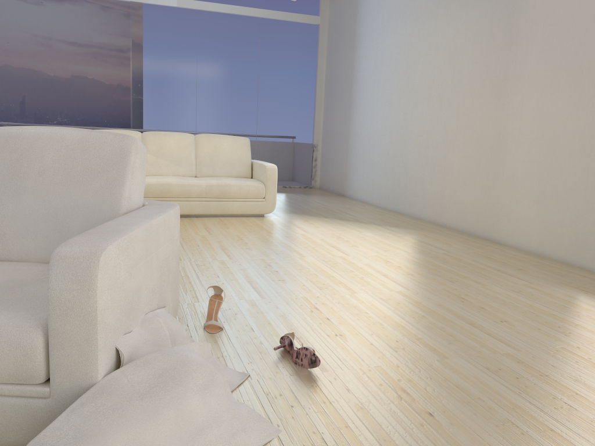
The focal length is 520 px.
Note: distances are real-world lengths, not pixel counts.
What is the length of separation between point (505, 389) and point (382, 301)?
3.32 ft

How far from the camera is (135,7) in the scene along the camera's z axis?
7.67 meters

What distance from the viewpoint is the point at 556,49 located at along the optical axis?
13.3 feet

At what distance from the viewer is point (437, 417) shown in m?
1.65

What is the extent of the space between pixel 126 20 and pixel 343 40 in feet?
27.8

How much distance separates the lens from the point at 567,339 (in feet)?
7.82

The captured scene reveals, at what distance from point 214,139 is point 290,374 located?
437 cm

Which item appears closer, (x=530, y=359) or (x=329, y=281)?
(x=530, y=359)

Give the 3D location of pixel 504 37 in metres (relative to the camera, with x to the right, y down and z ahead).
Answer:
(1.85, -1.66, 4.61)

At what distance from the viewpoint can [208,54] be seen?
8.12m

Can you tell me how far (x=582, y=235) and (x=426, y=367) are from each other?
8.16ft

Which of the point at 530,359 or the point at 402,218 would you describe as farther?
the point at 402,218

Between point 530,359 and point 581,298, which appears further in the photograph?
point 581,298

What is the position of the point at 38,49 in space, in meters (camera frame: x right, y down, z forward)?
(-6.03, -4.06, 12.01)

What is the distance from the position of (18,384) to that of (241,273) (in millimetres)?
1986

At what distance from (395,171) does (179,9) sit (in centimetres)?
425

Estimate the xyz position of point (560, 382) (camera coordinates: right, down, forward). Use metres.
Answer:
(0.99, 0.60, 1.93)

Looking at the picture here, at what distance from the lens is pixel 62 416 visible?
1203 millimetres

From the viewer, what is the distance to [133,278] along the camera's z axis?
150cm

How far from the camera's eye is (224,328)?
2320 mm

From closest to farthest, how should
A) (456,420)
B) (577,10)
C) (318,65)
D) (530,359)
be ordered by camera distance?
(456,420) < (530,359) < (577,10) < (318,65)

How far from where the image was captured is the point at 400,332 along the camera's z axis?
237 centimetres

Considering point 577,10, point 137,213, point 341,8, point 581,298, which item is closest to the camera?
point 137,213
